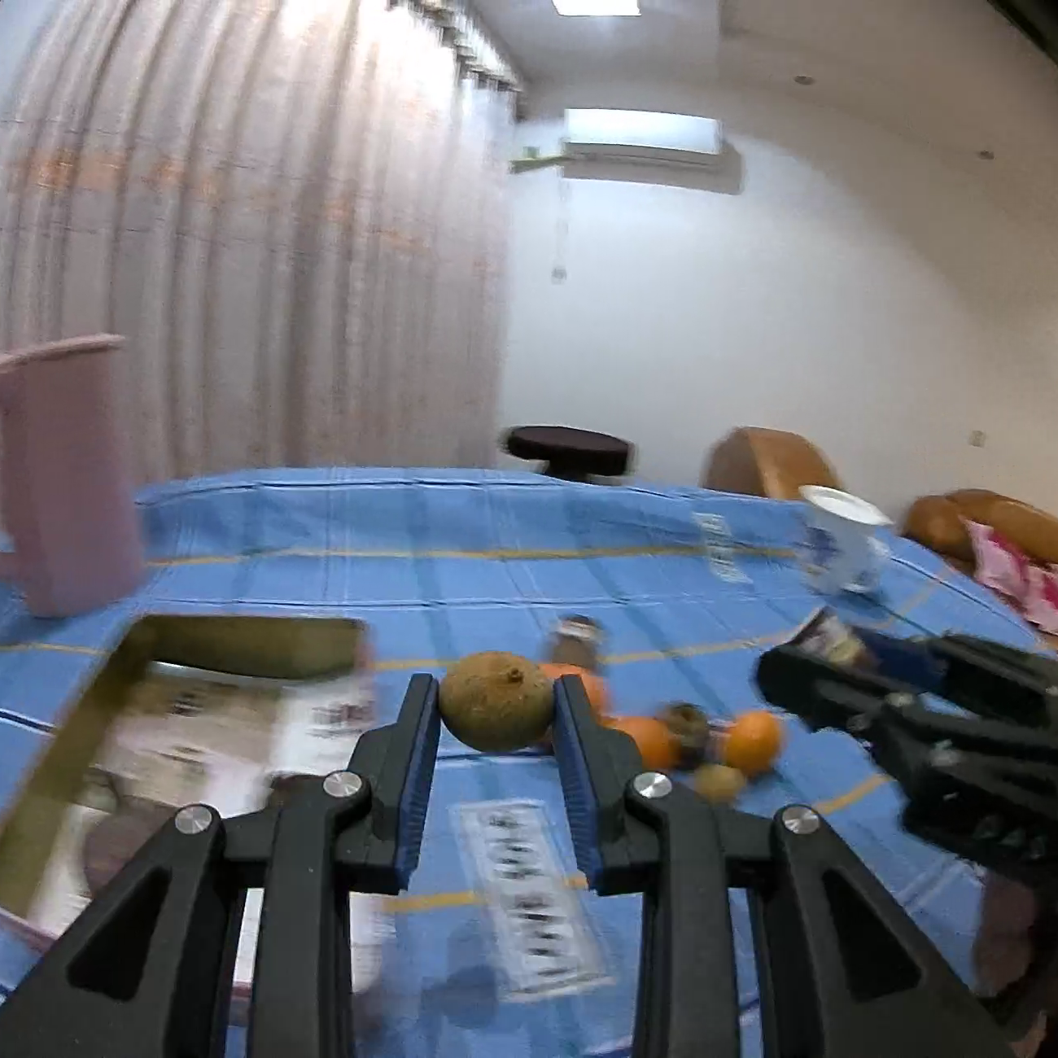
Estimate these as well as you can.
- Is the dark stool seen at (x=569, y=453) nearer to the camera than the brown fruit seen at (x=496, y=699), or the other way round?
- The brown fruit
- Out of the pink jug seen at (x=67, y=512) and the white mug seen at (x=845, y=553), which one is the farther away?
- The white mug
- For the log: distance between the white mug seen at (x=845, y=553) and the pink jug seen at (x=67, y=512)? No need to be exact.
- Approximately 28 in
